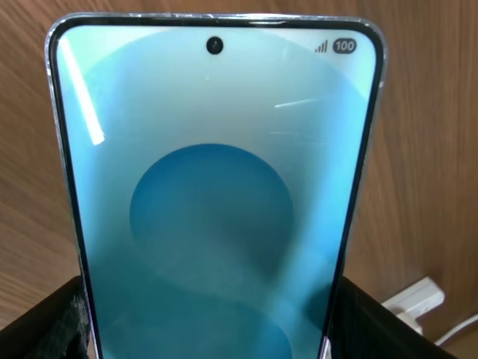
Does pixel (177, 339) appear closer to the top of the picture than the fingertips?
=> No.
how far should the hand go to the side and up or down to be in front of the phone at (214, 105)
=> Right: 0.0 inches, up: 2.2 inches.
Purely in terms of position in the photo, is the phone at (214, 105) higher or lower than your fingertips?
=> Higher.
